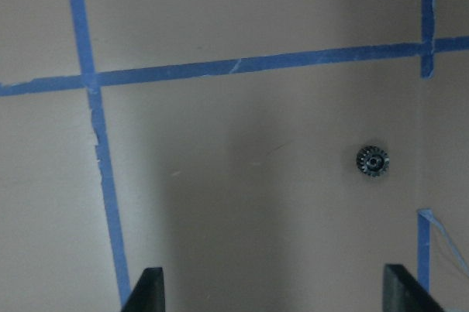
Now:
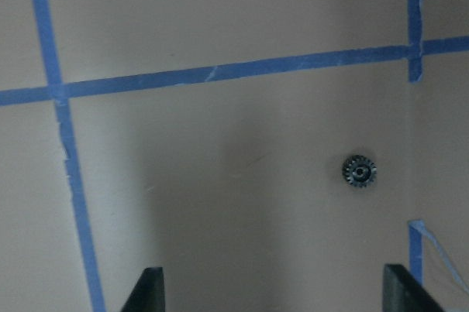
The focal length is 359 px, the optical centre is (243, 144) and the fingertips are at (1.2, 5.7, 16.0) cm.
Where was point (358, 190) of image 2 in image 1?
[371, 179]
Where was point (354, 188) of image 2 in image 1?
[368, 177]
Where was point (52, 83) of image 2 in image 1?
[85, 72]
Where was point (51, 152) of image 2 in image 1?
[83, 137]
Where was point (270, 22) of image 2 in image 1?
[291, 19]
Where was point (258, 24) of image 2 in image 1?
[280, 20]
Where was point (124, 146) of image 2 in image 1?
[151, 134]
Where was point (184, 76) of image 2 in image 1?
[210, 68]
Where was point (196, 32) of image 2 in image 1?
[222, 27]
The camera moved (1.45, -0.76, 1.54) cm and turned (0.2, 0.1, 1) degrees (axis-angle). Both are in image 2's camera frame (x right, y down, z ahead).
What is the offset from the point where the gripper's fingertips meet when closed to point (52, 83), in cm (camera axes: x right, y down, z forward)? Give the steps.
Same point in image 1: (85, 72)
Lens distortion: small
Without the rotation = (85, 72) rotated by (-0.2, -0.1, -1) degrees = (83, 76)
Parallax in x = 83 - 52 = 31 px
Pixels from centre = 83 - 243 = -160 px
Depth = (focal length · move right - pixels from centre · move ahead) / parallax = (359 · 1.45 - (-160) · 1.54) / 31 = (520.55 - (-246.4)) / 31 = 766.95 / 31 = 24.7 cm
Right of the camera = (x - centre x) · depth / focal length = (52 - 243) · 24.7 / 359 = -13.1 cm
Down from the camera = (y - centre y) · depth / focal length = (83 - 144) · 24.7 / 359 = -4.2 cm
Offset = (right, down, depth) - fingertips = (-13.1, -4.2, 24.7) - (1.2, 5.7, 16.0) = (-14.3, -9.9, 8.7) cm
Would the fingertips close on that exact spot? no
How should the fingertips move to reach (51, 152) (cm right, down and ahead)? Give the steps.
Same point in image 1: (83, 137)
Lens distortion: small
Without the rotation = (83, 137) rotated by (-0.2, -0.1, -1) degrees = (82, 141)
Parallax in x = 82 - 51 = 31 px
Pixels from centre = 82 - 243 = -161 px
Depth = (focal length · move right - pixels from centre · move ahead) / parallax = (359 · 1.45 - (-161) · 1.54) / 31 = (520.55 - (-247.94)) / 31 = 768.49 / 31 = 24.8 cm
Right of the camera = (x - centre x) · depth / focal length = (51 - 243) · 24.8 / 359 = -13.3 cm
Down from the camera = (y - centre y) · depth / focal length = (152 - 144) · 24.8 / 359 = 0.6 cm
Offset = (right, down, depth) - fingertips = (-13.3, 0.6, 24.8) - (1.2, 5.7, 16.0) = (-14.5, -5.1, 8.8) cm
Would the fingertips close on that exact spot? no
